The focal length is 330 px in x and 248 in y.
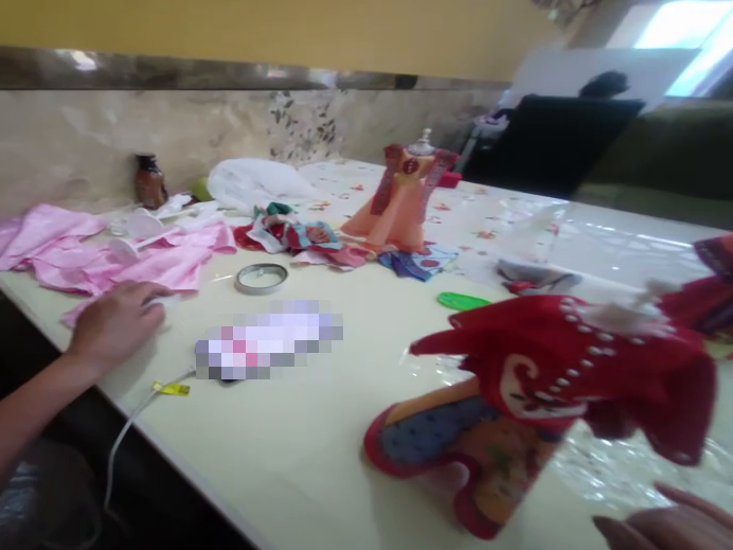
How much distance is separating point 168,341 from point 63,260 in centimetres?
29.2

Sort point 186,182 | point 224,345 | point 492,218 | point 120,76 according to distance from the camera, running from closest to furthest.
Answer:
point 224,345
point 120,76
point 186,182
point 492,218

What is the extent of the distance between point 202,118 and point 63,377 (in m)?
0.767

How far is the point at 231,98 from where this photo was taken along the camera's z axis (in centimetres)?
71.9

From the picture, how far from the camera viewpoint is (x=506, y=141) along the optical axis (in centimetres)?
212.4

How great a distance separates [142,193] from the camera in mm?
625

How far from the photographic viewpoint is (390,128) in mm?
1529

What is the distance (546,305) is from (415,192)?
44.7cm

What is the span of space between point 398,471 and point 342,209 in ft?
2.295

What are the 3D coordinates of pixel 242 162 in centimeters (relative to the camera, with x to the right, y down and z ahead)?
(-30.6, -37.3, 76.1)

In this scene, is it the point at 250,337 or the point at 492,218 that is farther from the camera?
the point at 492,218

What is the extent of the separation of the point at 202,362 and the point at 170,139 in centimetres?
67.0

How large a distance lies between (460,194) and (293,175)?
1.644ft

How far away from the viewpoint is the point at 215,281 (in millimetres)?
467

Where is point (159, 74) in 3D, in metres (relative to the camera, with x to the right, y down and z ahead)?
(-0.397, -0.523, 0.544)

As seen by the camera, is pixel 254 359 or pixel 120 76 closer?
pixel 254 359

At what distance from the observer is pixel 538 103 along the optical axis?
1.997 meters

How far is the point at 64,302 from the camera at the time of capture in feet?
1.195

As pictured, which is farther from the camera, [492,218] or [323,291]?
[492,218]

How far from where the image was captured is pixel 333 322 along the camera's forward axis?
0.406 meters

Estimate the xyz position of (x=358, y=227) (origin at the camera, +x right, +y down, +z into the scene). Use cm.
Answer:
(-2.1, -11.9, 64.9)

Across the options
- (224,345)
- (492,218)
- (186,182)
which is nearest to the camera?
(224,345)

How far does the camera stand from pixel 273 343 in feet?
1.243
